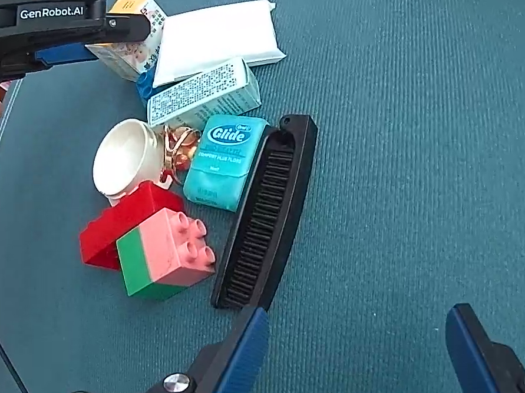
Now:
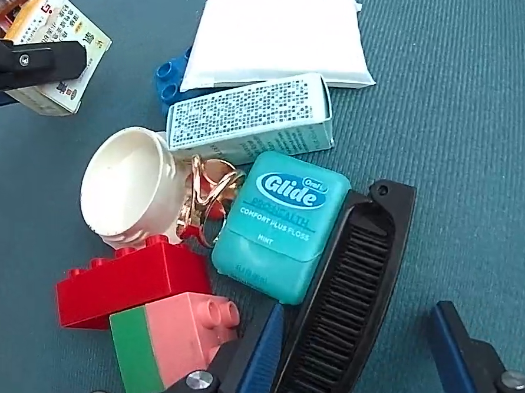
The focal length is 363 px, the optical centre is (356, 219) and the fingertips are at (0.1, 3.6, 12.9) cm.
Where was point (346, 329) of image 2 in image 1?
[267, 217]
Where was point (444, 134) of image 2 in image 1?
[340, 79]
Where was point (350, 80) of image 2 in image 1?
[266, 57]
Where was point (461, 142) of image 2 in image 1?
[353, 82]
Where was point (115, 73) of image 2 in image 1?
[109, 87]
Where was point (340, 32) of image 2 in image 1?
[256, 26]
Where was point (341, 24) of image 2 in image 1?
[256, 20]
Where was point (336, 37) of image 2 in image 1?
[253, 30]
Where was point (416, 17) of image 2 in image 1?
[318, 2]
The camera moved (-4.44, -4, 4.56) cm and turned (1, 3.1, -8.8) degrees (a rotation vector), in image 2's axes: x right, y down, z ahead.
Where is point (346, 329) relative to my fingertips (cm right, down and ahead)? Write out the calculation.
Same point in image 1: (267, 217)
Lens distortion: small
Corrected for the turn = (267, 217) rotated by (-1, -3.1, 8.8) degrees = (247, 208)
Shift in y = 208 - 329 = -121 px
Pixels from centre = 208 - 219 = -11 px
Depth = (focal length · move down - pixels from centre · move ahead) / shift = (363 · (-4) - (-11) · 4.56) / (-121) = (-1452 - (-50.16)) / (-121) = -1401.84 / (-121) = 11.6 cm
Right of the camera ≈ -0.4 cm
Down from the camera ≈ 3.7 cm
Offset = (right, down, depth) - fingertips = (-0.4, 3.7, 11.6) - (0.1, 3.6, 12.9) = (-0.5, 0.1, -1.3) cm
Between the fingers? yes
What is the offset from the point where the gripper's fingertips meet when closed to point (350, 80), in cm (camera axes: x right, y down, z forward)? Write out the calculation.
Same point in image 1: (266, 57)
Lens distortion: too large to triangulate
Depth by eye ≈ 14.1 cm
Right of the camera ≈ -0.3 cm
Down from the camera ≈ -5.7 cm
Offset = (right, down, depth) - fingertips = (-0.3, -5.7, 14.1) - (0.1, 3.6, 12.9) = (-0.4, -9.3, 1.2) cm
Between the fingers? no
